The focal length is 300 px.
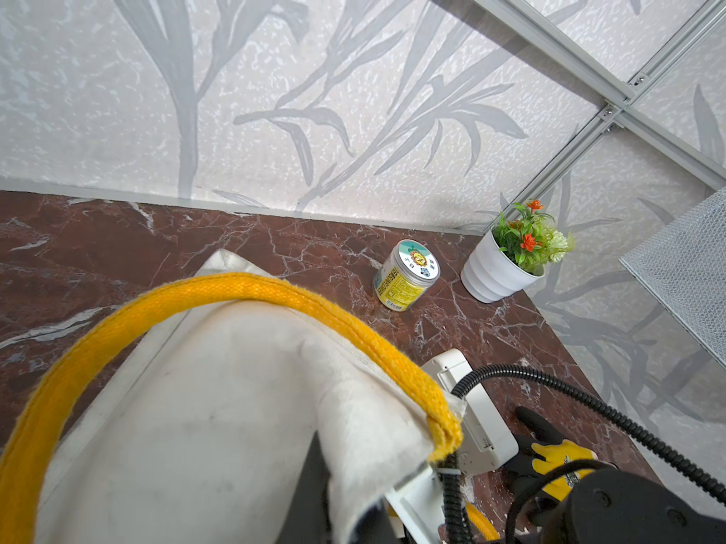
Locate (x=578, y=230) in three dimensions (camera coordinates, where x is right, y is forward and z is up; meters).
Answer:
(0.517, 0.788, 0.095)

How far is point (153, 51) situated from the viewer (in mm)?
333

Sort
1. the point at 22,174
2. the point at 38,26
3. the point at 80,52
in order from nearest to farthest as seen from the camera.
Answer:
1. the point at 38,26
2. the point at 80,52
3. the point at 22,174

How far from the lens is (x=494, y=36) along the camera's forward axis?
497mm

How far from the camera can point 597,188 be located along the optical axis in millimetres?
757

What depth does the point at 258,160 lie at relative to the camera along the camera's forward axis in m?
0.488

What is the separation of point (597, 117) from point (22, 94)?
100.8 centimetres

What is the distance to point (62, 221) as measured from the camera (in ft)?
1.138

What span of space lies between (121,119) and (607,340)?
0.995 meters

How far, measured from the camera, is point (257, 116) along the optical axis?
0.436m

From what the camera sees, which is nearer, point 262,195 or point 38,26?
point 38,26

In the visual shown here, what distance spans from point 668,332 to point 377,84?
0.727 meters

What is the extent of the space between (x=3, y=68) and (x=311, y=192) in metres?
0.409

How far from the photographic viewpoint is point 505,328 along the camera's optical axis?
2.190 ft

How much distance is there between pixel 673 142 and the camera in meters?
0.644

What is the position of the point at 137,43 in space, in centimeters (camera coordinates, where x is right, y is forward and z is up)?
(-25.5, 32.2, 24.2)

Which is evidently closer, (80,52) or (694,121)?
(80,52)
